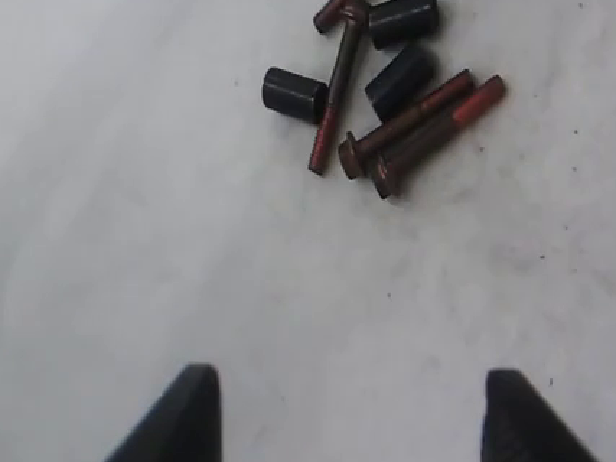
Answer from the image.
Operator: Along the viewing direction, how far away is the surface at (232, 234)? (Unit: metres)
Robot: about 0.353 metres
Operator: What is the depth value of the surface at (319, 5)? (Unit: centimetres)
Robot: about 34.5 centimetres
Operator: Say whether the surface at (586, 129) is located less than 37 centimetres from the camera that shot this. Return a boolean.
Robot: true
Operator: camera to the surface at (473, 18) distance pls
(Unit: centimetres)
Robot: about 31.0 centimetres
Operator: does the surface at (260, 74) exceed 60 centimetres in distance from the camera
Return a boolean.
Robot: false
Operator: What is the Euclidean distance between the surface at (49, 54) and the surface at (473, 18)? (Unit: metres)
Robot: about 0.244 metres
